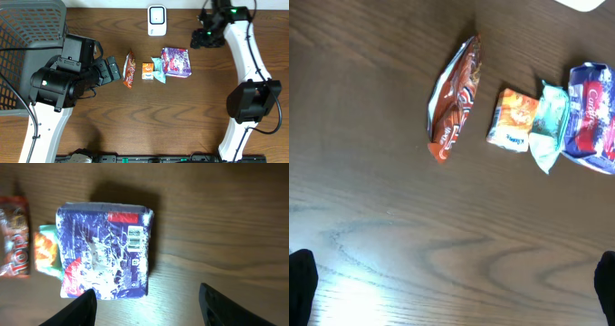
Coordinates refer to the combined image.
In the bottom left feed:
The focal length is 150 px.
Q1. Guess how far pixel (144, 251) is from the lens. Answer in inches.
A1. 7.4 in

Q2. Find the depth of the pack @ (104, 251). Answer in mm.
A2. 187 mm

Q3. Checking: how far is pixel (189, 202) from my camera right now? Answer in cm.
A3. 21.4 cm

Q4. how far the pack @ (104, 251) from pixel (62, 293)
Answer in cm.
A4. 8.2 cm

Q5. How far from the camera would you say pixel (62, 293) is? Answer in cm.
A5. 19.5 cm

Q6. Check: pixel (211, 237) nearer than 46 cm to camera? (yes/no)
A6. Yes

